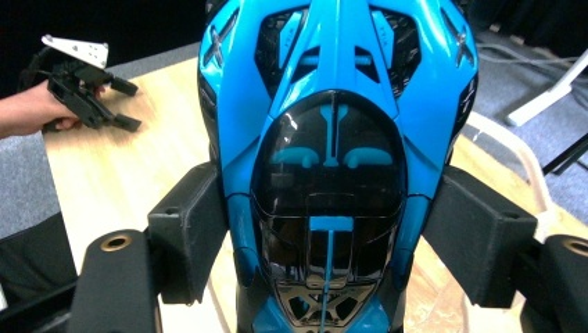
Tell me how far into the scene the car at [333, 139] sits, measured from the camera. About 6.9 centimetres
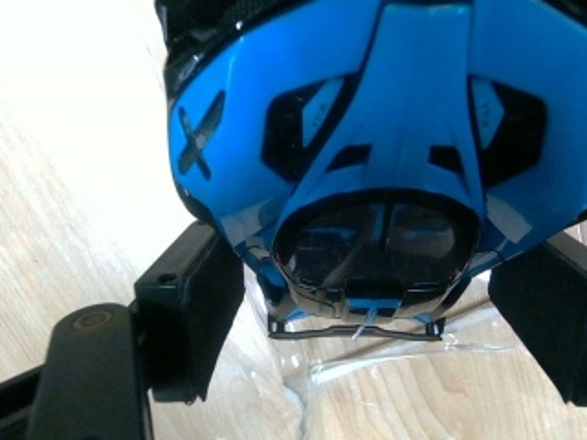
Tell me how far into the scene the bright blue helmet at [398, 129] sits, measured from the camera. About 4.8 centimetres
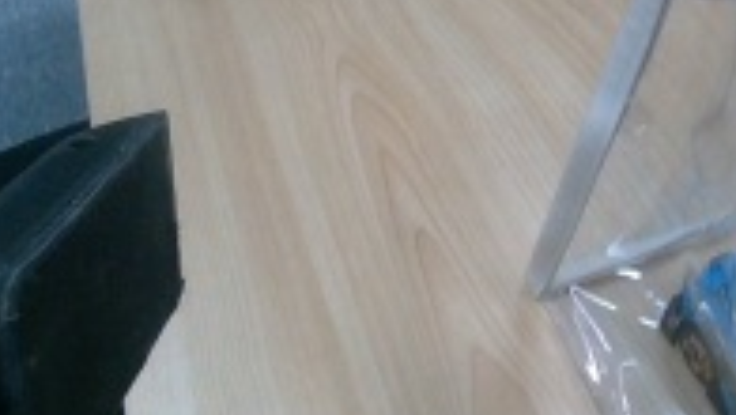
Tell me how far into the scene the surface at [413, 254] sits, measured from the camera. About 34.1 centimetres
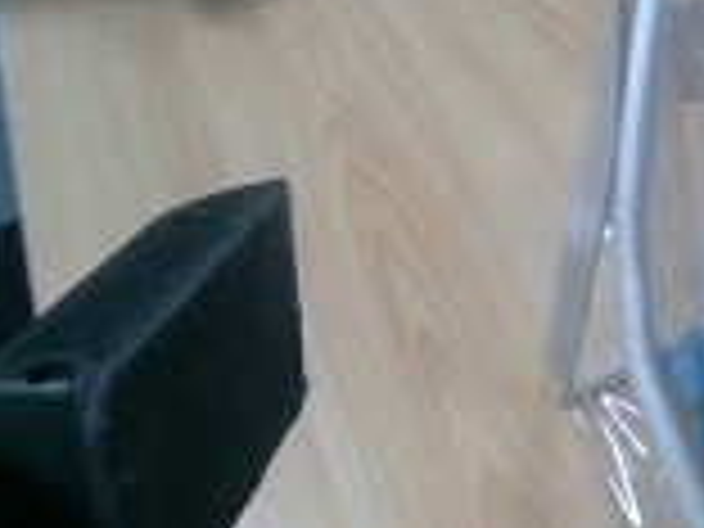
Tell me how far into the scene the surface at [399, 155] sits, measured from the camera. About 41.3 centimetres
